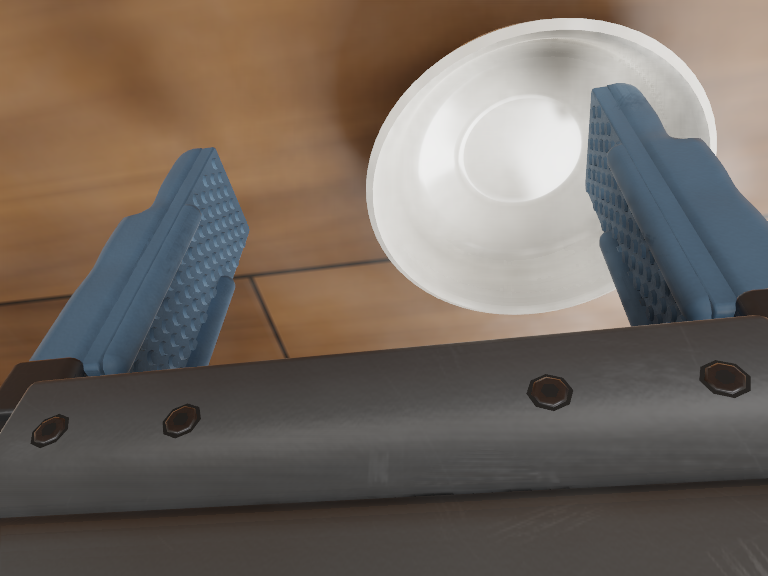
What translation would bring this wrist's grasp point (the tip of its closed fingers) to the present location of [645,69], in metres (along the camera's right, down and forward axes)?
(0.058, -0.020, -0.016)

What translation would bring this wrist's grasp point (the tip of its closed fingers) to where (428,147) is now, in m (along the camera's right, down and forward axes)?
(0.008, -0.008, 0.013)

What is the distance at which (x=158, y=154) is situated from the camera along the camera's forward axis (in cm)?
18.1

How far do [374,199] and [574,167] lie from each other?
6.4cm

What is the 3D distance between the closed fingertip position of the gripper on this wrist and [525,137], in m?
0.041

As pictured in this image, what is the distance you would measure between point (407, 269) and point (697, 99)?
8.5 centimetres

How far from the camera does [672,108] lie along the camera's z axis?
140mm

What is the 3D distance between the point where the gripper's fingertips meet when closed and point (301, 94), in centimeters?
4.1

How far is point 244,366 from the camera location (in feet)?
0.238

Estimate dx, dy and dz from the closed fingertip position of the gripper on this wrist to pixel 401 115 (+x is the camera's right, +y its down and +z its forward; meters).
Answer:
(-0.001, -0.009, -0.014)

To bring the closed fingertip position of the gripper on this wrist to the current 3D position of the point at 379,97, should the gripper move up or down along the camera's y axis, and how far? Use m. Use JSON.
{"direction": "up", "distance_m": 0.023}

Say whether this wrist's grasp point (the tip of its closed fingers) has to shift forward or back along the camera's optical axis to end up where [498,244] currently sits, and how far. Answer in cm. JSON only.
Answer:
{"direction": "forward", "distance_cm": 3.5}

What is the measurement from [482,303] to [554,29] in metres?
0.084

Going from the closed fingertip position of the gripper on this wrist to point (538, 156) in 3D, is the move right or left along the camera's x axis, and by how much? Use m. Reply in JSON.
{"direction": "right", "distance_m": 0.041}

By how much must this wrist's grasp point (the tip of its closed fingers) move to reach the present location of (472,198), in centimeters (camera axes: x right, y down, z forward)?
(2.3, 0.4, 2.8)

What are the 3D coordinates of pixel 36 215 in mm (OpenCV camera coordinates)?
(-123, -26, 199)

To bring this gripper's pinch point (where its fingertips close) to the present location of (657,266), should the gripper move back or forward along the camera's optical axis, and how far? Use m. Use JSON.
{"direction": "back", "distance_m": 0.052}

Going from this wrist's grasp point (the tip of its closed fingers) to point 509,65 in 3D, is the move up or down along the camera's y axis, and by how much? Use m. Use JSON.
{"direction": "up", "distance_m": 0.025}

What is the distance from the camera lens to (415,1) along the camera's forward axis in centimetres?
14.7

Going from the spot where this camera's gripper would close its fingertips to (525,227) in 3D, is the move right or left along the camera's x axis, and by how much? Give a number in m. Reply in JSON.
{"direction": "right", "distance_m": 0.041}
